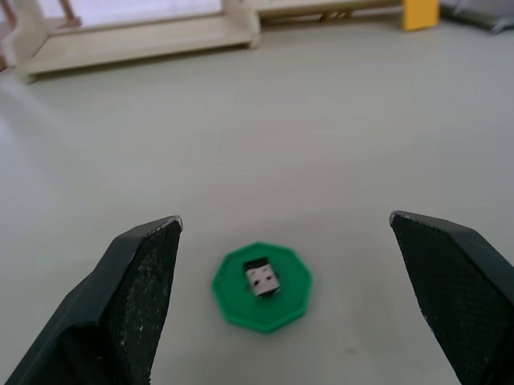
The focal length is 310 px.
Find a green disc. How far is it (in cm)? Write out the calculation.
Location: (246, 310)
Endpoints: (220, 307), (304, 265)
Apparent span = √((304 − 220)² + (307 − 265)²) = 94 px
Actual span ≈ 4.8 cm
Depth = focal length × actual span / apparent span = 310 × 4.8 / 94 = 15.8 cm
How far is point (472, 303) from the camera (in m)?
0.066
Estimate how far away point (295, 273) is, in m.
0.163
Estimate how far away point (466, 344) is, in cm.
6.8
